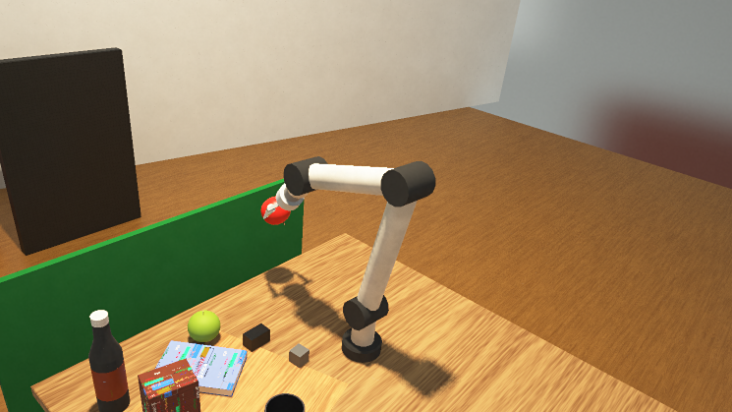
Operator: How far is it from the block at x=299, y=355 over to the box at x=171, y=408? No need to be exact.
Robot: 0.3m
Operator: Find the depth of the block at x=299, y=355. No need to be exact.
Robot: 1.2m
Operator: Which one's further back, the box at x=171, y=408 or the surface at x=579, y=319?
Robot: The surface at x=579, y=319
Operator: Range to the surface at x=683, y=411? No need to be exact.
Robot: 2.2m
Operator: How far is the bottle at x=107, y=368 away from the surface at x=272, y=245? No need to be exact.
Robot: 0.9m
Operator: Along the viewing direction, how far away is the bottle at x=107, y=368? No need to be exact.
Robot: 1.0m
